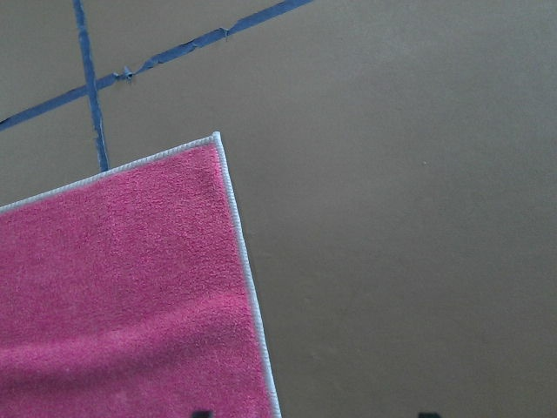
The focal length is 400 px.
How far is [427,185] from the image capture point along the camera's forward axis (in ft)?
0.875

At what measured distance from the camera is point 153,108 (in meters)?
0.331

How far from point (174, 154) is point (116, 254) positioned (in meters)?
0.090

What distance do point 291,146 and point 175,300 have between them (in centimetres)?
14.0

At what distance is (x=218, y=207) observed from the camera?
0.297 m

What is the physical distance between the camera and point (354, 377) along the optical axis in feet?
0.840

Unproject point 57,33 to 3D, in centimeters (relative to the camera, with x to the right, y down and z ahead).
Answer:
(-20.6, -16.2, 37.2)

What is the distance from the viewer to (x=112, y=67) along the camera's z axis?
34.9 centimetres

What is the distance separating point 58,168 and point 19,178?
4.1 centimetres

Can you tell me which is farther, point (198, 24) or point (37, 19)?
point (37, 19)

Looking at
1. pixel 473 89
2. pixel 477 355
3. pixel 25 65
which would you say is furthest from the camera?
pixel 25 65

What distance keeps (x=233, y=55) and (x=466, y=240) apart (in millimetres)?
221

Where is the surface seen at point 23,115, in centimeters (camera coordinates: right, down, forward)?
(-23.4, -8.4, 36.5)

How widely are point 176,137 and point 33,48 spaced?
0.184 meters

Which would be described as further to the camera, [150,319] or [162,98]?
[162,98]

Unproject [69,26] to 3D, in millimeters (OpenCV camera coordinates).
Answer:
(-194, -167, 370)

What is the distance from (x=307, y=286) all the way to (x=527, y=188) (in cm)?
15.3

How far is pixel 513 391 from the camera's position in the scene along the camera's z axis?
0.767 feet

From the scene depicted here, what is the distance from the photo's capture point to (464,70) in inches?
10.82

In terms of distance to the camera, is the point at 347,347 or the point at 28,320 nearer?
the point at 347,347

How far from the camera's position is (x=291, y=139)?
29.6 cm

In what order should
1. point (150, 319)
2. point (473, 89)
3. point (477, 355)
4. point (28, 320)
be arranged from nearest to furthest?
point (477, 355)
point (473, 89)
point (150, 319)
point (28, 320)

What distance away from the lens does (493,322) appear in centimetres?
24.3
